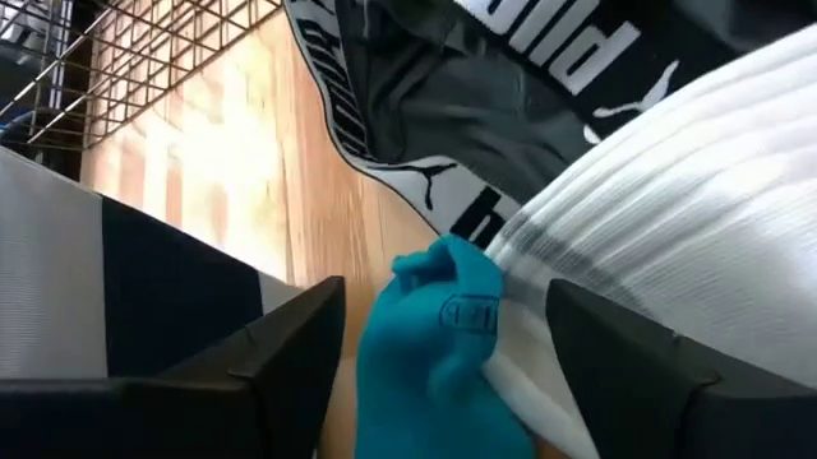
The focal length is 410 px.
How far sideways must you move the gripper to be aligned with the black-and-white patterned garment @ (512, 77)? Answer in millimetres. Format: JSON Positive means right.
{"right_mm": 25}
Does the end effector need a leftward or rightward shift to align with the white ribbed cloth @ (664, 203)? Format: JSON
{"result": "right"}
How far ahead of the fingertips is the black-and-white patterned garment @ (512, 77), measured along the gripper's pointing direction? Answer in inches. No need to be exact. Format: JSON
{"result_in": 2}
